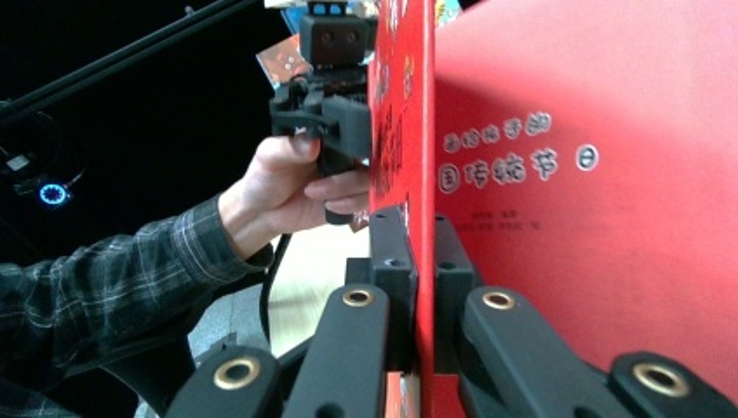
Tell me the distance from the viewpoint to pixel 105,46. 38.5in
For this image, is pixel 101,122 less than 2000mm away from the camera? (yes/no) yes
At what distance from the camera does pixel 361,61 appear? 11.1in
